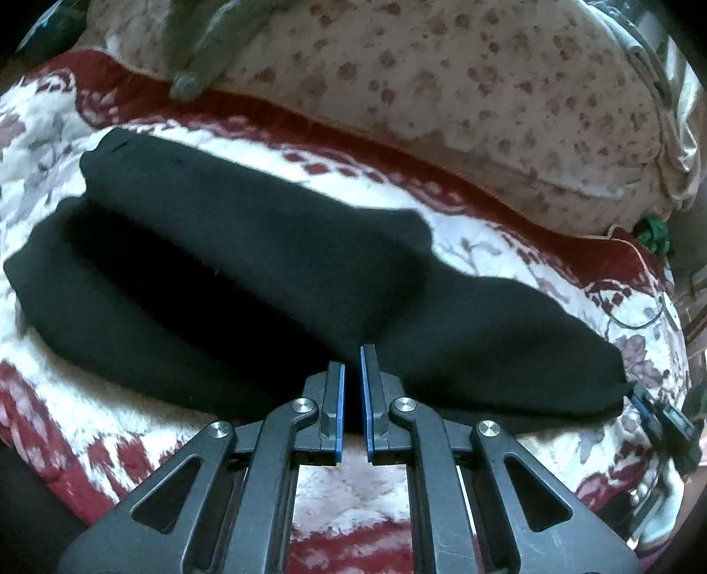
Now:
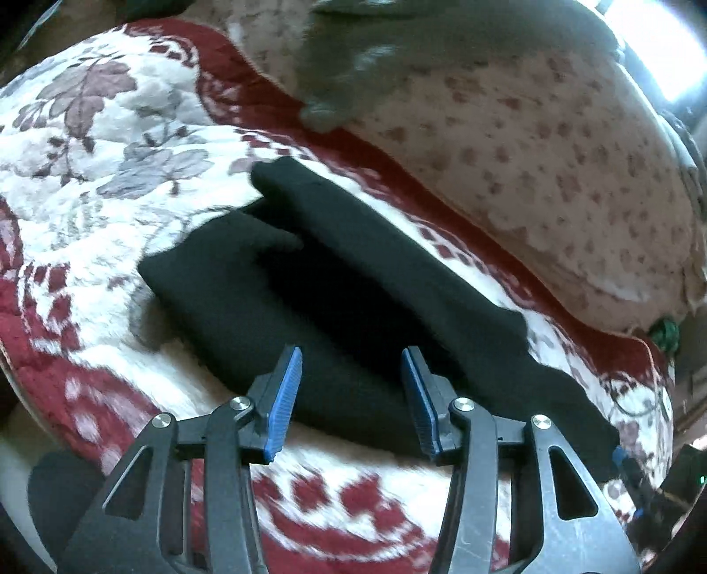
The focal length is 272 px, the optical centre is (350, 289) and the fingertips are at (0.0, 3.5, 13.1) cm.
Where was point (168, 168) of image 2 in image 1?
[50, 184]
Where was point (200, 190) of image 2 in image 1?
[62, 193]
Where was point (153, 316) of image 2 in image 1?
[20, 311]
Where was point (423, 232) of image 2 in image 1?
[289, 157]
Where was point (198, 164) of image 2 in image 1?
[72, 171]
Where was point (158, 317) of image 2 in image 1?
[21, 311]
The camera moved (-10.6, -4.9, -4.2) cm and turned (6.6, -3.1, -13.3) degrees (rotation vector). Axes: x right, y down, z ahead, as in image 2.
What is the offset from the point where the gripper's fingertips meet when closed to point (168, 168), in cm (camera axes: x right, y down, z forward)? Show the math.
In image 1: (50, 184)
Lens distortion: too large to triangulate
Depth ≈ 21.5 cm
Right of the camera ≈ -18.9 cm
Down from the camera ≈ -12.6 cm
Offset = (right, down, depth) - fingertips = (-18.9, -12.6, 21.5) - (0.0, 3.5, 13.1) = (-18.9, -16.1, 8.4) cm
If I closed now, would that point be between the fingertips? no
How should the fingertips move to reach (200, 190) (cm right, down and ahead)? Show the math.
In image 1: (62, 193)
Lens distortion: too large to triangulate
Depth ≈ 20.9 cm
Right of the camera ≈ -13.6 cm
Down from the camera ≈ -9.0 cm
Offset = (right, down, depth) - fingertips = (-13.6, -9.0, 20.9) - (0.0, 3.5, 13.1) = (-13.6, -12.5, 7.8) cm
If I closed now, would that point be between the fingertips? no
